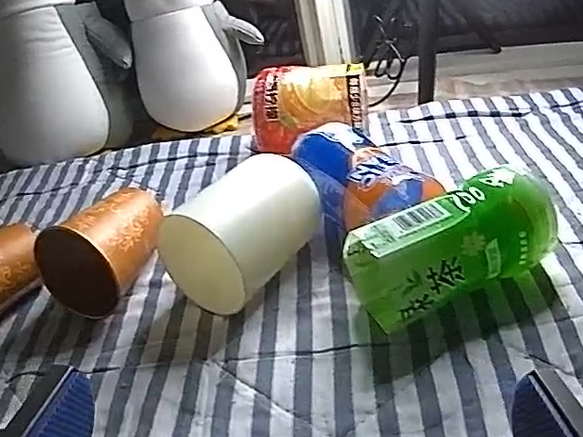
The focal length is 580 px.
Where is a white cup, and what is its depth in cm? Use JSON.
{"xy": [237, 234], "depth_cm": 33.6}
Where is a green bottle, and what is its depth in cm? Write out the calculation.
Pixel: (415, 259)
Edges: (433, 199), (474, 289)
Size in the image = √((474 − 433)² + (289 − 199)²) = 99 px
Actual size ≈ 5.6 cm
Depth = focal length × actual size ÷ size in the image = 580 × 5.6 ÷ 99 = 32.8 cm
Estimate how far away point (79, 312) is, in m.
0.39
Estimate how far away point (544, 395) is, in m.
0.10
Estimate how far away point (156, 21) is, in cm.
59.0
